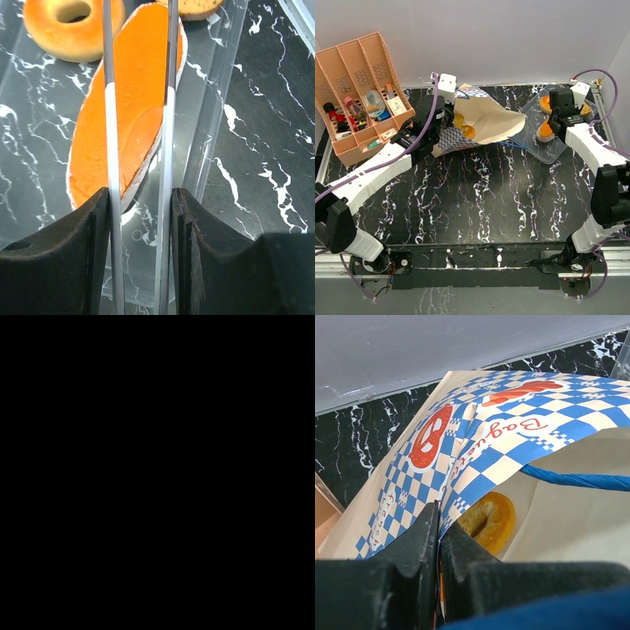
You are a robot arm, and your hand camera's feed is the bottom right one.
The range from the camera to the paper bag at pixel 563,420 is 0.120 meters.
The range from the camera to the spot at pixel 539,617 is 0.031 meters.
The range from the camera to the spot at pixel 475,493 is 0.110 meters.
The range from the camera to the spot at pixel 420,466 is 0.163 meters.
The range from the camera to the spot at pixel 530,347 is 0.558 meters.
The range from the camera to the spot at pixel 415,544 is 0.090 meters.
